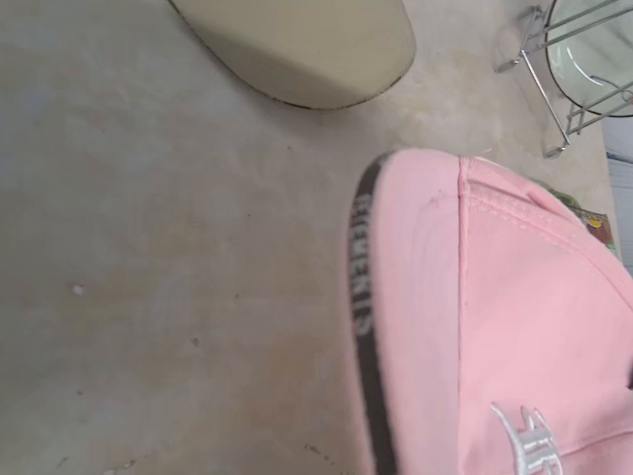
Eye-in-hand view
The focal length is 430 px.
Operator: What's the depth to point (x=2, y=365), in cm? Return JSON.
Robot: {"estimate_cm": 16.7}
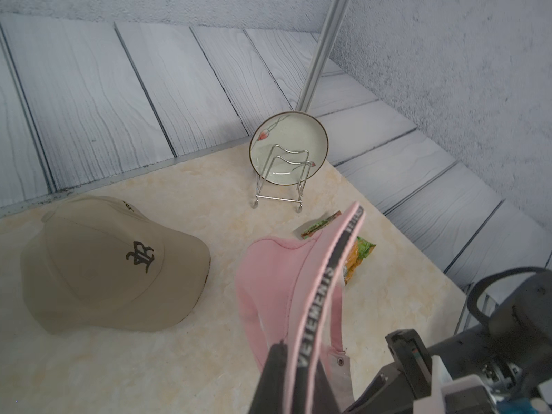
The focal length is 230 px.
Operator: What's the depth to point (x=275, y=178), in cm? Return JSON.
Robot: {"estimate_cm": 55.0}
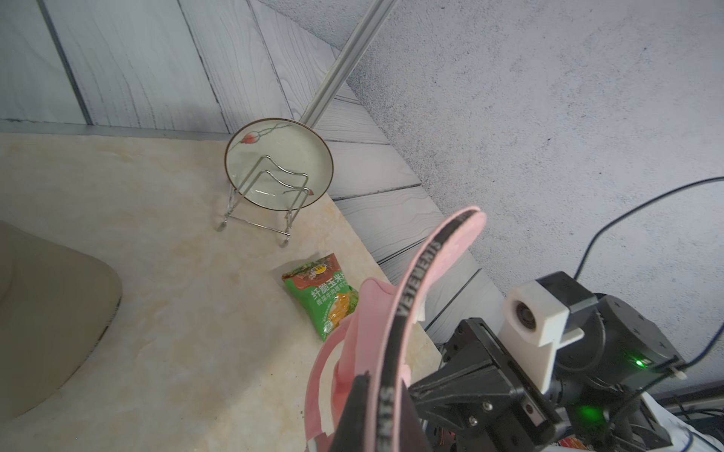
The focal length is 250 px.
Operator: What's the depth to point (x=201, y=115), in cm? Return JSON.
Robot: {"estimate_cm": 47.2}
